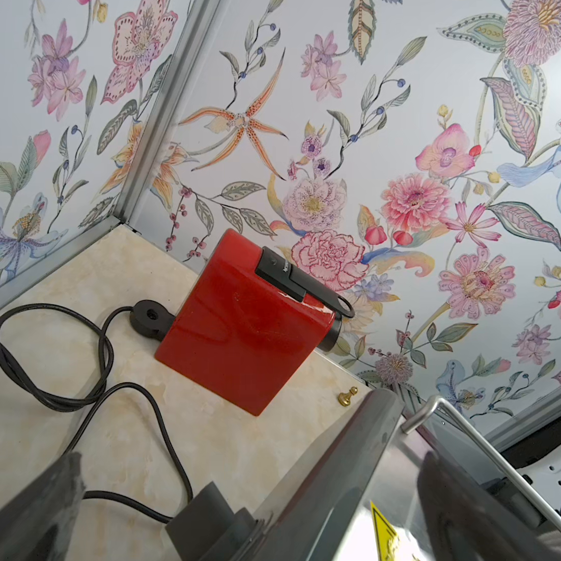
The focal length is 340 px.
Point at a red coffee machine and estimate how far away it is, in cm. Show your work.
Location: (258, 314)
Opposite edges: (214, 392), (294, 266)
Apparent size = sqrt((294 - 214)**2 + (392 - 266)**2) = 149 px
Actual size ~ 21.2 cm
Distance from the camera = focal length * actual size / apparent size = 340 * 21.2 / 149 = 48.4 cm
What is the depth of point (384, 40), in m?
0.552
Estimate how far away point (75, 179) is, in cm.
49.8
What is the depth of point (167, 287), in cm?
62.1
